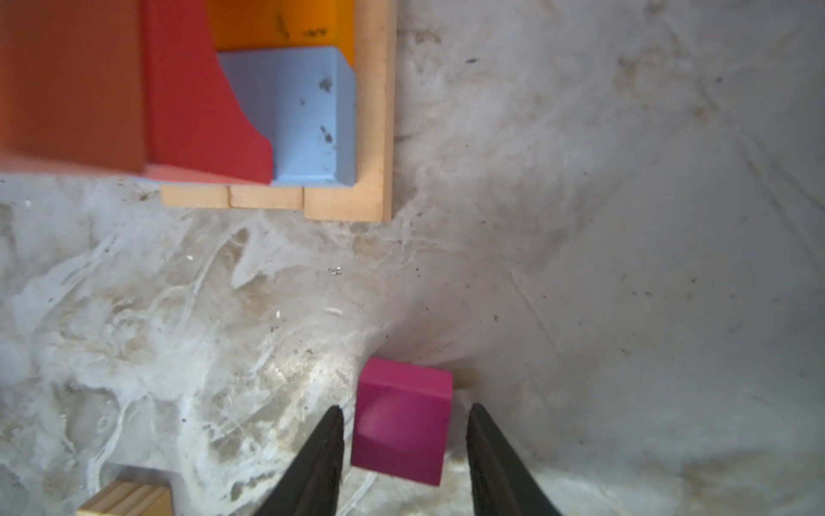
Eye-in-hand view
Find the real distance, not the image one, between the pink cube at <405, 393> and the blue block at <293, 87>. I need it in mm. About 83 mm apart.
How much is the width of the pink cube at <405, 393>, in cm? I'd say 2.9 cm.
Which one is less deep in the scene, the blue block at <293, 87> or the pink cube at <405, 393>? The blue block sits closer.
